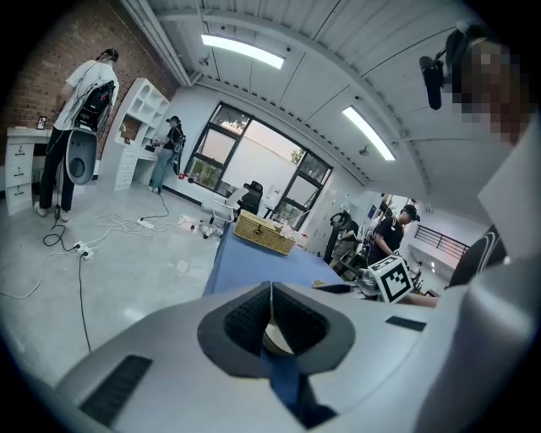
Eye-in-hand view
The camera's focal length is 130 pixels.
**Question:** Between pixel (286,310) and pixel (318,109), which is further from where the shot was taken?
**Answer:** Pixel (318,109)

**Question:** Tell me the distance between the camera and pixel (211,241).
**Answer:** 1.80 m

**Question:** Compare pixel (361,142) with pixel (156,215): which one is closer to the camera?
**Answer:** Pixel (156,215)

**Question:** which one is more distant pixel (258,178) or pixel (150,189)
**Answer:** Pixel (258,178)

**Question:** What's the 3D distance pixel (150,189) to pixel (211,241)?
**Answer:** 1.93 m

